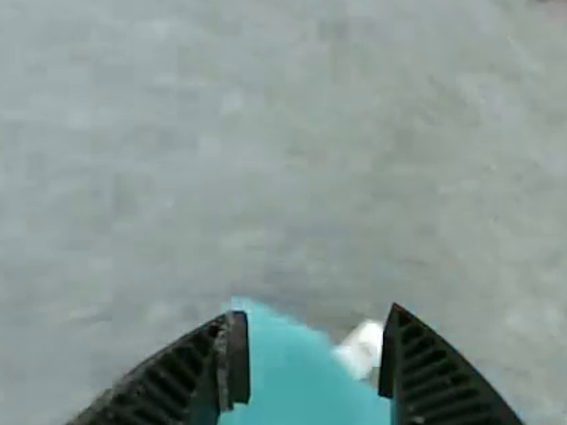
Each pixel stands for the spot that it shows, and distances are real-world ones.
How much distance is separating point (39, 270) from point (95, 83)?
5.7cm

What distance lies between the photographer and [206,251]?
176 mm

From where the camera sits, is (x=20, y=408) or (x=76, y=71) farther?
(x=76, y=71)

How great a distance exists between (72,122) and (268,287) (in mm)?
73

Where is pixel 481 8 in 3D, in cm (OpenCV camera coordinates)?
(7.3, -7.6, 23.3)

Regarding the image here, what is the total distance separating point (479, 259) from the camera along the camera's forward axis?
21.0cm

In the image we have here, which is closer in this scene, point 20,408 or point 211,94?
point 20,408

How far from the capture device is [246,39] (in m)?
0.20

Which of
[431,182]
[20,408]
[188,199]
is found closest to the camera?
[20,408]

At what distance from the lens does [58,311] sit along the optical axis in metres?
0.16

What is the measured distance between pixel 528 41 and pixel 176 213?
0.15 meters

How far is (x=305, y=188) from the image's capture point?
192 millimetres

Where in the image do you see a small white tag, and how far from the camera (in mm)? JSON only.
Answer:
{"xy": [360, 348], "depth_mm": 187}

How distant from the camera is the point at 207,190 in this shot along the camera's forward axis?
0.18 metres

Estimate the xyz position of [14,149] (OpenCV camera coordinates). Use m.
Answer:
(-0.073, -0.017, 0.167)

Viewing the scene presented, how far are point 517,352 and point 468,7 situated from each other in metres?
0.12

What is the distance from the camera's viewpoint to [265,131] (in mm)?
192

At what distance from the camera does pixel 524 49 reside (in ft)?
0.78
